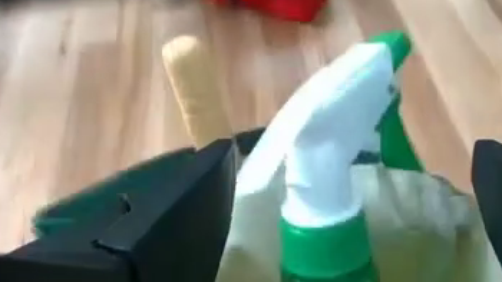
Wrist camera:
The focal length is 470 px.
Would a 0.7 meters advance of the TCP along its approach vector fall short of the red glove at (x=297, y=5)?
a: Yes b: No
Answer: b
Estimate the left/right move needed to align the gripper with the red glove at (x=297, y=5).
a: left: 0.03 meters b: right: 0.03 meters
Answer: a
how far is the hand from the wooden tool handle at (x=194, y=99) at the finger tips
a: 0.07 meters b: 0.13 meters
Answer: a
